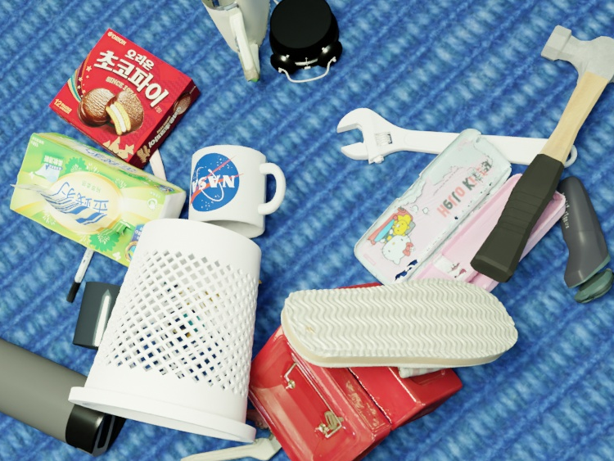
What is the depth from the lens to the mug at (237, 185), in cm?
89.8
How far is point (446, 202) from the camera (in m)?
0.82
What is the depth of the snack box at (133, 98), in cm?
99.1
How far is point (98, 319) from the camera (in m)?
0.87
